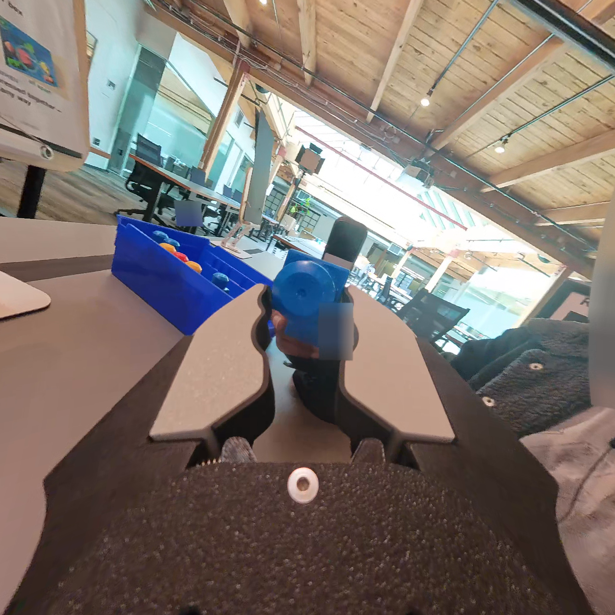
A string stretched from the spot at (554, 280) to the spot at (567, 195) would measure 1.76 m.
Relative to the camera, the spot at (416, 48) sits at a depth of 3.03 m.
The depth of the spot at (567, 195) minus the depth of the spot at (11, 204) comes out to 1.85 m.
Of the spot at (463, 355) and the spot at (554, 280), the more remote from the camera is the spot at (554, 280).
